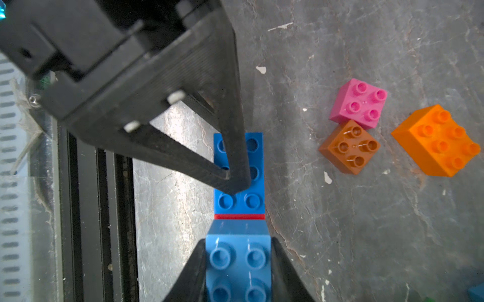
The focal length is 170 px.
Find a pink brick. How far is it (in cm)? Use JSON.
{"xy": [360, 100], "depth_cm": 14.3}
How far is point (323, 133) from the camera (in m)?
0.16
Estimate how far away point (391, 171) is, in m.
0.16
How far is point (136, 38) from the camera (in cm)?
4.8
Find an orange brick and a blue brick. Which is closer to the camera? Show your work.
Orange brick: at (431, 136), depth ≈ 13.9 cm
Blue brick: at (237, 240), depth ≈ 8.1 cm
Depths: 8.1 < 13.9
Closer: blue brick
